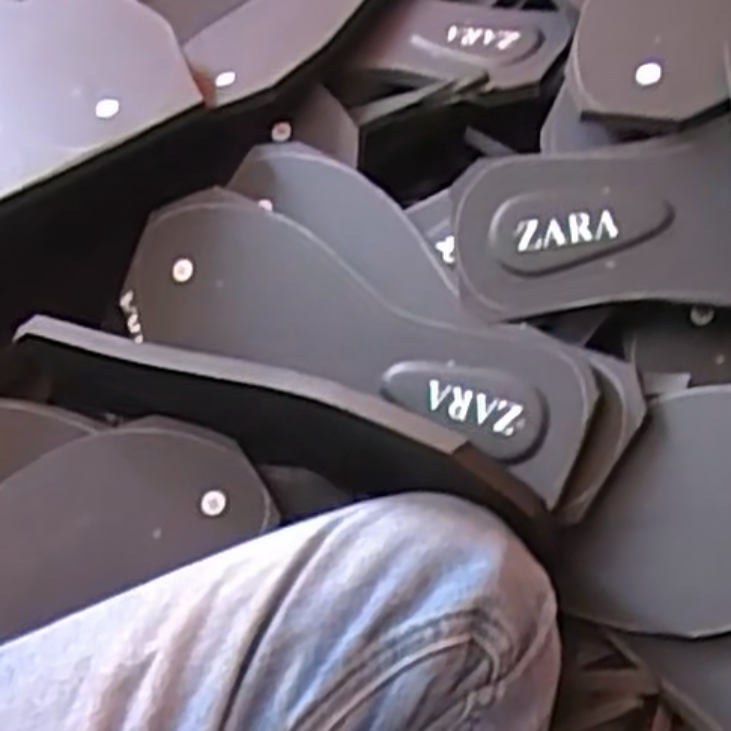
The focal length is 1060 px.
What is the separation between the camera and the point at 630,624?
434mm

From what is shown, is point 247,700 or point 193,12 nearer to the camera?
point 247,700

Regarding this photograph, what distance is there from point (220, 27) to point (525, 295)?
0.284m

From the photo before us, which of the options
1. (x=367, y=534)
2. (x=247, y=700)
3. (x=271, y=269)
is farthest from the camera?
(x=271, y=269)

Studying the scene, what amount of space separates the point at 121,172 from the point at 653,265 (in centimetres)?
25.8

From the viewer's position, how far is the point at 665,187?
448 mm

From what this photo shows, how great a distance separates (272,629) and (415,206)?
0.254 m

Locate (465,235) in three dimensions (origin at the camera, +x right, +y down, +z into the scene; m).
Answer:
(0.046, -0.060, 0.481)

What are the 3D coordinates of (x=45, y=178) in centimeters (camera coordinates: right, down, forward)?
(-15.0, -8.8, 51.4)

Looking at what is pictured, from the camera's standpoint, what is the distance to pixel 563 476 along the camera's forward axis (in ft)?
1.454

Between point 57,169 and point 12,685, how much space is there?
24.6cm

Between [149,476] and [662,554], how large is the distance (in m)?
0.233

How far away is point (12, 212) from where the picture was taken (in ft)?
1.667

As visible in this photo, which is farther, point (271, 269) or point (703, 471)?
point (271, 269)

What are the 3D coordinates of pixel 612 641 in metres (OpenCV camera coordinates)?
(0.104, 0.116, 0.437)

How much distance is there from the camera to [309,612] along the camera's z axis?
1.222 feet

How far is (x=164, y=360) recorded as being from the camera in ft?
1.477

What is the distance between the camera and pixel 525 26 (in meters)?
0.563

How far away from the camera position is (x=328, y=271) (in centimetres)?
50.7

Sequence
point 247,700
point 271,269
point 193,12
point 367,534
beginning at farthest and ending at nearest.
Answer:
1. point 193,12
2. point 271,269
3. point 367,534
4. point 247,700

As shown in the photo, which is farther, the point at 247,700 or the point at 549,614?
the point at 549,614

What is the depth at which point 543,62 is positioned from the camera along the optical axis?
0.535 metres
